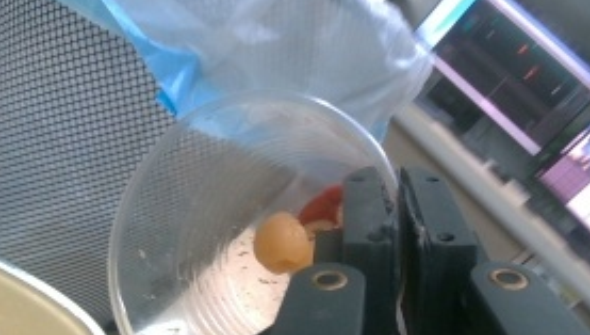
**Question:** depth from camera for the spot at pixel 484,37
Roughly is fine. Say it as you would aloud.
**Answer:** One thousand seven hundred eight millimetres

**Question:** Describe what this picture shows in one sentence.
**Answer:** A dark gripper reaches over a clear round container holding a small orange item and a red one, with a thin bluish bag, a dark mesh surface and some screens around it.

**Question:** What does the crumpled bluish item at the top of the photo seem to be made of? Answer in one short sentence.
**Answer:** It seems to be made of thin plastic film.

**Question:** Determine the distance from the point at pixel 1,295 to the bin at pixel 24,131. Roughly is fine. Say it as you would aloud.
**Answer:** Ninety millimetres

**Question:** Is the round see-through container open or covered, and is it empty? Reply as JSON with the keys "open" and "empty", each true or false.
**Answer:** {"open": true, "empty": false}

